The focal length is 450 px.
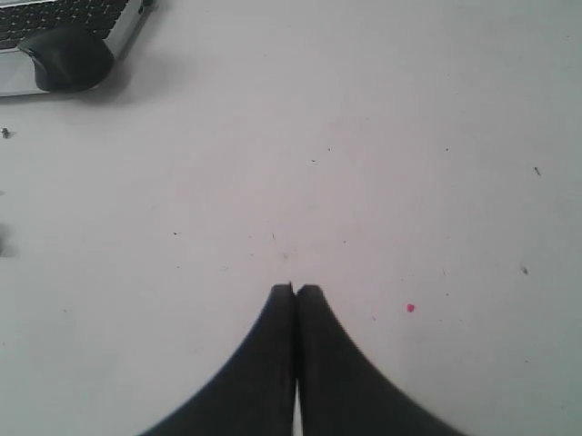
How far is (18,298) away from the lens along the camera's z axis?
0.270 m

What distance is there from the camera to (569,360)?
205 millimetres

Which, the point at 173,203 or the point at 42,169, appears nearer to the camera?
the point at 173,203

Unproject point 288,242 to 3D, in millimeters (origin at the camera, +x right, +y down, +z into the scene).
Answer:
(-1, 27, 270)

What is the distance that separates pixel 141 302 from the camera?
0.255 metres

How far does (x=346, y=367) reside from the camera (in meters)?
0.078

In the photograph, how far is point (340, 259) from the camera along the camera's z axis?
25.8 cm

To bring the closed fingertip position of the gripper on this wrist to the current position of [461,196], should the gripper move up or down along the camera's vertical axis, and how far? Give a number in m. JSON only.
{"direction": "up", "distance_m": 0.032}

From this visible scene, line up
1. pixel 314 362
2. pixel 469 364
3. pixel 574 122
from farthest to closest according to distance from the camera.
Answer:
pixel 574 122 > pixel 469 364 > pixel 314 362

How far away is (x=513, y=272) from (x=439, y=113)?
0.140 metres

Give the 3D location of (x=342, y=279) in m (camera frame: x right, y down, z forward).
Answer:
(0.029, 0.045, 0.249)

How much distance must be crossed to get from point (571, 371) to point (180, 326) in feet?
0.621

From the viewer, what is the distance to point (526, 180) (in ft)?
0.918

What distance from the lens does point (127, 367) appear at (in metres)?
0.231

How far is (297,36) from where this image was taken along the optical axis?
0.435 metres

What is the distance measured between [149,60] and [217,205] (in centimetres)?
21.7

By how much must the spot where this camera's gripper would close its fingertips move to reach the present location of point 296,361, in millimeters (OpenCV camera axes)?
(0, 2, -26)

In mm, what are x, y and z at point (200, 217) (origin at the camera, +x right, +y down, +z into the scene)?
(-58, 13, 293)

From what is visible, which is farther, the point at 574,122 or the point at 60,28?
the point at 60,28

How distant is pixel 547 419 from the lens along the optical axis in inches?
7.49

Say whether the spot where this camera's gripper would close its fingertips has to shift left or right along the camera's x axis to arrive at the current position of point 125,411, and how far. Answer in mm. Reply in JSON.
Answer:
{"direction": "left", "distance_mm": 80}

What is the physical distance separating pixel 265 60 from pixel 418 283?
0.261 m

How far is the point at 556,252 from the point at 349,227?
0.112 metres

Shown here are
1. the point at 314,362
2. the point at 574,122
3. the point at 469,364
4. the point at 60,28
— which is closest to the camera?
the point at 314,362

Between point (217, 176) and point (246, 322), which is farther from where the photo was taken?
point (217, 176)

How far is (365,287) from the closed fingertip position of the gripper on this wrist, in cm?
13.1

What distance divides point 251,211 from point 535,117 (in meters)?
0.209
